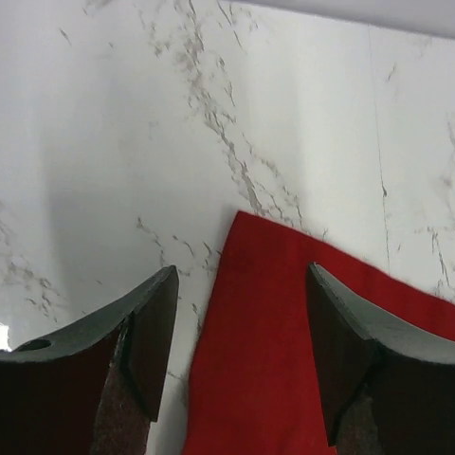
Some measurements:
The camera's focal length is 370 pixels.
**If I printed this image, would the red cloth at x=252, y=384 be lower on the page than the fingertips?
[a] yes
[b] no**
a

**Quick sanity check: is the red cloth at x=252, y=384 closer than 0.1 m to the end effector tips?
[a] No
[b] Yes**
b

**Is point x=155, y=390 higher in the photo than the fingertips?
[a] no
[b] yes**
a

